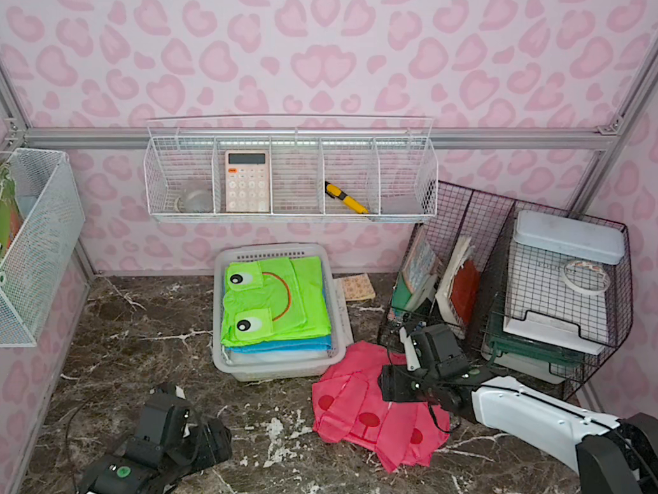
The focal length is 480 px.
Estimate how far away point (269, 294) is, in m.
1.024
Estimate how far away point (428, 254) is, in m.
1.178
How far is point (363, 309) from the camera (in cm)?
115.7
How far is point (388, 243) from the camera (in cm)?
120.7
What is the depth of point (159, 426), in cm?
61.1
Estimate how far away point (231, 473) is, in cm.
90.3
